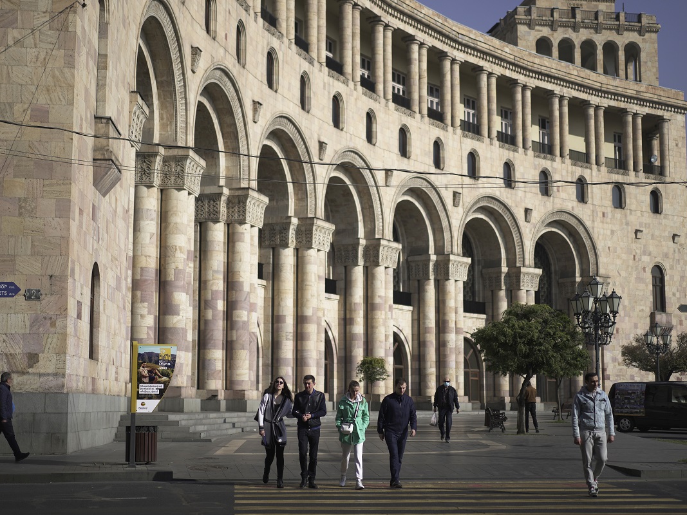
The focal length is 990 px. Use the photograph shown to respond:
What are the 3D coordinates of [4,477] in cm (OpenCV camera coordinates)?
(-491, 319, 1434)

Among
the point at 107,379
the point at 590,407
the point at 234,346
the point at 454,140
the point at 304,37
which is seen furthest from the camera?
the point at 454,140

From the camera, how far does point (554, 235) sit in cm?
5224

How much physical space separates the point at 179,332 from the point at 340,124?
14.9 m

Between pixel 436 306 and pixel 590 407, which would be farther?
pixel 436 306

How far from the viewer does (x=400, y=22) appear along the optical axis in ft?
143

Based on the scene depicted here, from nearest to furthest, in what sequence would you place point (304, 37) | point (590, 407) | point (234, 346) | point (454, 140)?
point (590, 407)
point (234, 346)
point (304, 37)
point (454, 140)

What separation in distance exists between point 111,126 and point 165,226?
7.04 meters

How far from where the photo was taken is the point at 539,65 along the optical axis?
2012 inches

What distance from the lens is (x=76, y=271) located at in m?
18.3

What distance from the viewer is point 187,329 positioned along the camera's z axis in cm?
2686

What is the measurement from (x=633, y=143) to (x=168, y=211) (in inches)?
1431

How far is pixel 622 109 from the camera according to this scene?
5502 cm

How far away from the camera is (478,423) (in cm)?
3546

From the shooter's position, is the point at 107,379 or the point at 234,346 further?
the point at 234,346

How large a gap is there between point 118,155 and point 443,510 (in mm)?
11907

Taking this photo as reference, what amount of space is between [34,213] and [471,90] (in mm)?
35875

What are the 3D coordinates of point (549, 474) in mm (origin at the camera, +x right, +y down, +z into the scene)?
(3371, 3556, 16169)

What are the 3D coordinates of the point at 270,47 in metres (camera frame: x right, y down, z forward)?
(-2.49, -7.17, 33.81)

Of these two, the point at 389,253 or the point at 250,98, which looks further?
the point at 389,253

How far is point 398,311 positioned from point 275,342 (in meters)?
10.5

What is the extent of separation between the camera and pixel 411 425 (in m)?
14.6

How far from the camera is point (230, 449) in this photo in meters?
20.4
